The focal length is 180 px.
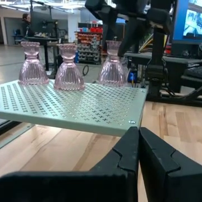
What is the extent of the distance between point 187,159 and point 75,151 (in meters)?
0.365

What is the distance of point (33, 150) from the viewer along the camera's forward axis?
42.5 cm

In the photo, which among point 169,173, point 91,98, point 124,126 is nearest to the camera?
point 169,173

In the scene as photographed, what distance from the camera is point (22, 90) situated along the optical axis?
0.373m

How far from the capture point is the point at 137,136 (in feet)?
0.291

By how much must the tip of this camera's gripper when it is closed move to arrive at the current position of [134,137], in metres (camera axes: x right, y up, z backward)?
(-0.006, 0.002, 0.021)

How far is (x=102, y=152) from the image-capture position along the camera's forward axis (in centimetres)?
40.1

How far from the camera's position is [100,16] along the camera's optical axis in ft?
1.233

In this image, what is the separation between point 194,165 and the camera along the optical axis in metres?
0.058

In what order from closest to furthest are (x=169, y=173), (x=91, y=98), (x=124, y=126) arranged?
(x=169, y=173), (x=124, y=126), (x=91, y=98)

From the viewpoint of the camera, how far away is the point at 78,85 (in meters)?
0.395

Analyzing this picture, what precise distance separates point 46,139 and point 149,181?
0.428m

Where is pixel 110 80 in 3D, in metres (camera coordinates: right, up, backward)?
(0.021, 0.044, -0.383)

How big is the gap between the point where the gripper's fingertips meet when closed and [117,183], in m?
0.075

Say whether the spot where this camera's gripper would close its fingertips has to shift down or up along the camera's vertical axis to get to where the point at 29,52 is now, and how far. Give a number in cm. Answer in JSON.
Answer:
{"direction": "up", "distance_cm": 12.7}

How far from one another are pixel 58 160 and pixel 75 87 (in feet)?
0.502

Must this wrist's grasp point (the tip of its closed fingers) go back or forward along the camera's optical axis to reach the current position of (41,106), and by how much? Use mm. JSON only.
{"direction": "forward", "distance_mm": 186}

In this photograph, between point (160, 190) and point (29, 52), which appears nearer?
point (160, 190)

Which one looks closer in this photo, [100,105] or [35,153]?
[100,105]

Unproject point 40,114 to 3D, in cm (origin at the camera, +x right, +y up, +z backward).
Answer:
(-8.4, -1.9, -26.8)

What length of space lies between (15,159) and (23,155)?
0.058 feet

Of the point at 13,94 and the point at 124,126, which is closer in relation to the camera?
the point at 124,126

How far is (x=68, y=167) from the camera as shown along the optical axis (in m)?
0.359

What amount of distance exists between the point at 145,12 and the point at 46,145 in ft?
1.182

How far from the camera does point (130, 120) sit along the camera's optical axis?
0.241 m

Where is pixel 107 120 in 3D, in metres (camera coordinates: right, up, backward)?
(0.010, -0.026, -0.246)

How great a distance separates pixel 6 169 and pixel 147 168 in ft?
1.211
